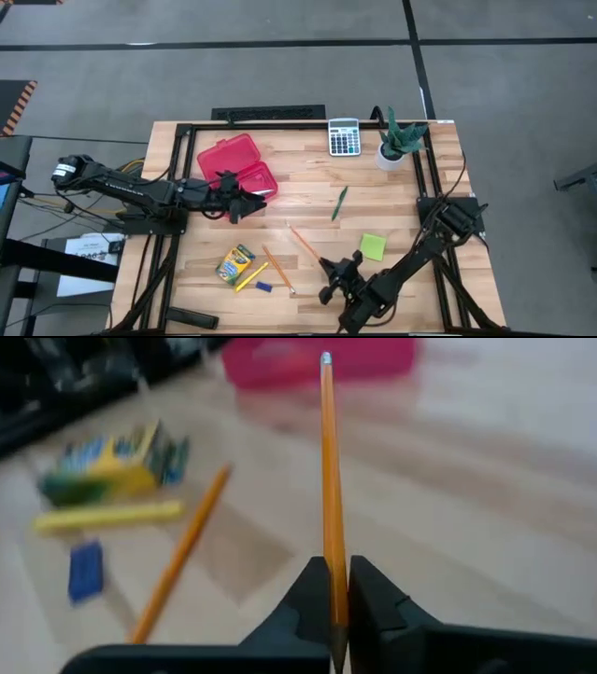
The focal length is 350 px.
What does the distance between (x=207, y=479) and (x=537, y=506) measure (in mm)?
234

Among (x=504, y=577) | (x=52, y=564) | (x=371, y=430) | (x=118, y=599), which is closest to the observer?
(x=504, y=577)

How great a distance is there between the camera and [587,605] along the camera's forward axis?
156 millimetres

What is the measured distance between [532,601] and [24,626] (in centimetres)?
28.5

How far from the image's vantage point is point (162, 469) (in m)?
0.305

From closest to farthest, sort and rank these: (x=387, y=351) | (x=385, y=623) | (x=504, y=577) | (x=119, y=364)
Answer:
(x=385, y=623), (x=504, y=577), (x=387, y=351), (x=119, y=364)

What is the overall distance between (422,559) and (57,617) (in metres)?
0.223

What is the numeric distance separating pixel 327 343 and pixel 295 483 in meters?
0.278

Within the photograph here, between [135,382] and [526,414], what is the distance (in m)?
0.468

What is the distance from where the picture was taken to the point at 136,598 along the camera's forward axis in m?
0.211

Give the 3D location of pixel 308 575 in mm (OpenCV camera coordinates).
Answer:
(3, 18, 89)

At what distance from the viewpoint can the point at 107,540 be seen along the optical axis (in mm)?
258

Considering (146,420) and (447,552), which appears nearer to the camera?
(447,552)

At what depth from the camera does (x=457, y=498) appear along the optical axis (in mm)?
220

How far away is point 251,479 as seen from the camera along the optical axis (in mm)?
280

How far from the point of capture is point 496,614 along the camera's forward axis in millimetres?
162

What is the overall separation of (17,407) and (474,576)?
0.547 meters

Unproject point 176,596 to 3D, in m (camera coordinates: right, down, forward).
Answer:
(-0.073, 0.054, 0.207)

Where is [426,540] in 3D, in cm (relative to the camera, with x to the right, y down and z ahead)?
(7.3, 2.0, 20.1)

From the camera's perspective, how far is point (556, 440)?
0.794ft

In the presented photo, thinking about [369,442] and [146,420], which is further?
[146,420]

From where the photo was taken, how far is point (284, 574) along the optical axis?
20.3 cm

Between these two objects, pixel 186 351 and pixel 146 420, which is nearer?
pixel 146 420
